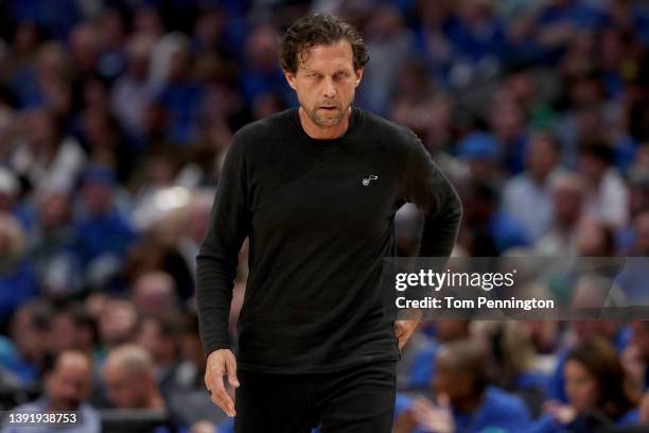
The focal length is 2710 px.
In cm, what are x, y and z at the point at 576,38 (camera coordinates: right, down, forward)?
(190, -134, 2044)

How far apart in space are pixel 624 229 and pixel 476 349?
14.2 ft

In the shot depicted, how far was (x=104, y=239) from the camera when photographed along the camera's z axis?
1937 centimetres

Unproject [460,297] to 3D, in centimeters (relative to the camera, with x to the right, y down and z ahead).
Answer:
(41, 24, 808)

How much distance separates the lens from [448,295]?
8.02 metres

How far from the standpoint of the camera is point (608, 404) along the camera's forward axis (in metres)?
11.6

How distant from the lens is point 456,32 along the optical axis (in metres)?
22.2

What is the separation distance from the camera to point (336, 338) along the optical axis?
728cm

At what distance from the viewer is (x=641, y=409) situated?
11312mm

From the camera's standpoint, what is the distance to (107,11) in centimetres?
2498

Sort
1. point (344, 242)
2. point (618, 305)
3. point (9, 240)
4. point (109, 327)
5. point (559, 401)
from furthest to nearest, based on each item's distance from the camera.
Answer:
1. point (9, 240)
2. point (109, 327)
3. point (559, 401)
4. point (618, 305)
5. point (344, 242)

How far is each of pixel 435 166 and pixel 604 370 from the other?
407 centimetres

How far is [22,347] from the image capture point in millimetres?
16250

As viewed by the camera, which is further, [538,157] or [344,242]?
[538,157]

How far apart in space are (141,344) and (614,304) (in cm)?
639

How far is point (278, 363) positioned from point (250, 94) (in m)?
14.9

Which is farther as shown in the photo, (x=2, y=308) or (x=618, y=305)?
(x=2, y=308)

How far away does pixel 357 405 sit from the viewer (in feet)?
23.6

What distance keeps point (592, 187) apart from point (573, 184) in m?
0.53

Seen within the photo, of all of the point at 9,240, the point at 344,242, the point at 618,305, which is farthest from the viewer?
the point at 9,240

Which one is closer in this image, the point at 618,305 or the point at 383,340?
the point at 383,340

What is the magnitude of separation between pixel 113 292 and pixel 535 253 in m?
3.14

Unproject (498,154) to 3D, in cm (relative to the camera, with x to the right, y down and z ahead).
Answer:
(119, -42, 1853)
